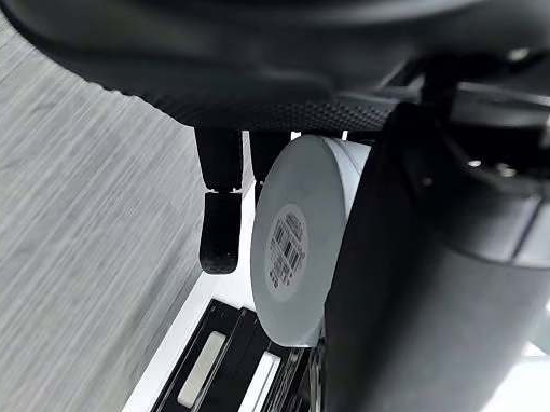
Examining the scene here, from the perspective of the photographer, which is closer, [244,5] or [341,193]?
[244,5]

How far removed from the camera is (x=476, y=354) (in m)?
0.05

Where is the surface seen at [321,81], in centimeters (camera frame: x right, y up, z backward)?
(0.7, 1.9, -5.1)

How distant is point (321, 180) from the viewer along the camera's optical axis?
0.09m

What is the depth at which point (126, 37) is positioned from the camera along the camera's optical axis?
0.155 ft

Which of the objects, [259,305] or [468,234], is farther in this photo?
[259,305]

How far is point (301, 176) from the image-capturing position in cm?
10.1

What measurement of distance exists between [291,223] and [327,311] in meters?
0.04

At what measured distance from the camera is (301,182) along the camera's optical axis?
101 millimetres

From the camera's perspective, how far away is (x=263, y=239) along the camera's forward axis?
126 mm

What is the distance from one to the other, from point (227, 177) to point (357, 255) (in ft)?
0.32

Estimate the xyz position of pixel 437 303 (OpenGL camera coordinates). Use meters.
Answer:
(0.023, -0.014, -0.043)

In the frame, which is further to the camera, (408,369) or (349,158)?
(349,158)

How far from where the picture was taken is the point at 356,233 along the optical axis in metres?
0.06

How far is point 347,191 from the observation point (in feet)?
0.26

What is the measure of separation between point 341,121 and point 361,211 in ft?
0.14

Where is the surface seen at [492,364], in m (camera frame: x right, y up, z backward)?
(0.033, -0.024, -0.047)

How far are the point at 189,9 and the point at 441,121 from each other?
37 mm

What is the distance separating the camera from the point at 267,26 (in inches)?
1.71

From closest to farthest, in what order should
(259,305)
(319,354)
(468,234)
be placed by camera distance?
(468,234) → (319,354) → (259,305)

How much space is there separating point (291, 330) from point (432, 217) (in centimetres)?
6.9

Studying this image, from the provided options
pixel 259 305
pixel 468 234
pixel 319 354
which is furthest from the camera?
pixel 259 305
